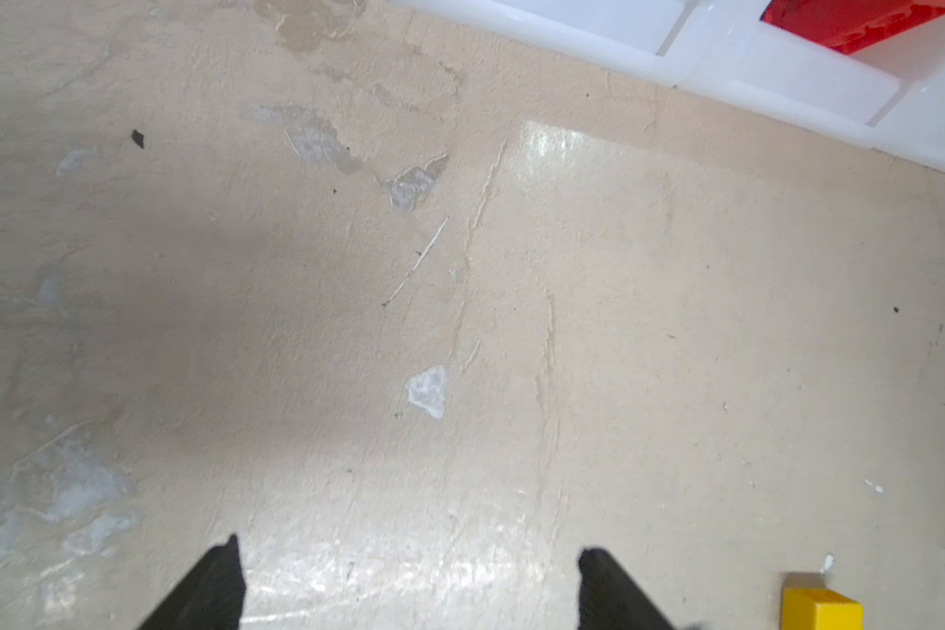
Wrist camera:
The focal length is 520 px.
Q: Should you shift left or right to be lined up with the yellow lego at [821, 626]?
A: Right.
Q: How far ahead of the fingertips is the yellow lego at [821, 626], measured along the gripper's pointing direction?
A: 3.0 inches.
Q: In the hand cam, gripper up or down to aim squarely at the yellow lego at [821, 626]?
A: Down.
